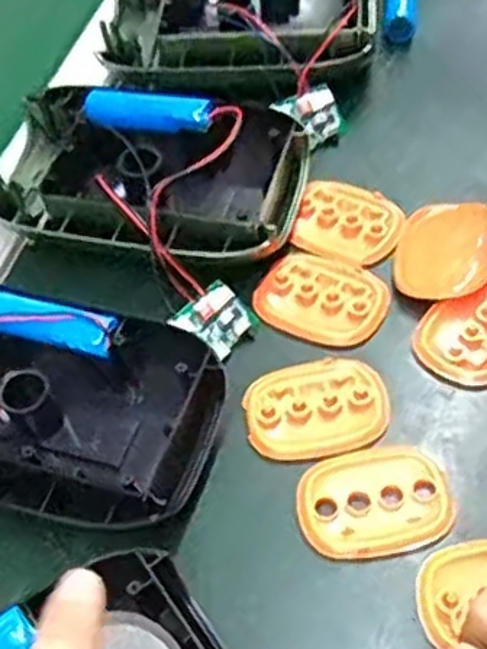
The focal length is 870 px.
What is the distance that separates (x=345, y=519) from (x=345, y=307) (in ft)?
0.372

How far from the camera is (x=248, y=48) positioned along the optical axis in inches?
19.71

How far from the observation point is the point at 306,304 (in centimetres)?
42.5

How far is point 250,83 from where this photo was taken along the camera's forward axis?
0.508 meters

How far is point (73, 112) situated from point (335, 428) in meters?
0.232

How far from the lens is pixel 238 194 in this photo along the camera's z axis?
0.475m

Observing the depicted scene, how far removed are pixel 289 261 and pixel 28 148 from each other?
16.5cm

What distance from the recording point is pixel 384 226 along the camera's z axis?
44.6 centimetres

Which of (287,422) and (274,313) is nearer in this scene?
(287,422)

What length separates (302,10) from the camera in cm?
57.0

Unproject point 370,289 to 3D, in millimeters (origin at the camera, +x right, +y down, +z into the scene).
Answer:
(61, -16, 423)

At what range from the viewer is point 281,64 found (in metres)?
0.495

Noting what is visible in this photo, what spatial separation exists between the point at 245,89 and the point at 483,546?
29.7cm

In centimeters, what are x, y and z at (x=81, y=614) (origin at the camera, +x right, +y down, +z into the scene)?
(-4.2, 7.4, 21.6)

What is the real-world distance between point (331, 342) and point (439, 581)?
0.128 m

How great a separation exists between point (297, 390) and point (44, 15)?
3.916 feet

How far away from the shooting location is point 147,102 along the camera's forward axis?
1.552ft

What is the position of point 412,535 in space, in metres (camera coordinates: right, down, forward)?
(0.068, 0.085, 0.339)

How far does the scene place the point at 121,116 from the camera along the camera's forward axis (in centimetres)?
47.5
